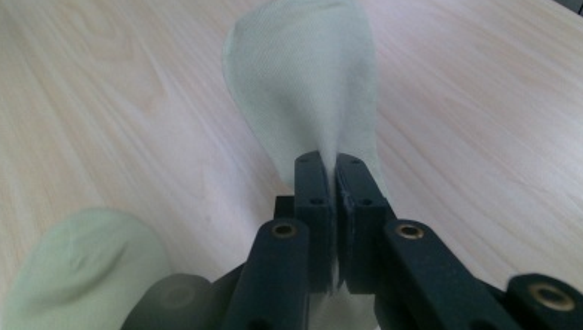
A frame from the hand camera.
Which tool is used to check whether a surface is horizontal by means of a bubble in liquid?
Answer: A spirit level
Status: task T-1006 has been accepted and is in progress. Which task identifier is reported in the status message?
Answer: The reported task identifier is T-1006.
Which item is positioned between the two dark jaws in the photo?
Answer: A piece of pale green fabric
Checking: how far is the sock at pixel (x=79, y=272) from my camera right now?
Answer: ~6.9 inches
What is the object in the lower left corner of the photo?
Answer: A pale green, sock-like fabric item
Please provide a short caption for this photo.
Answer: Gripper grasping pale green fabric
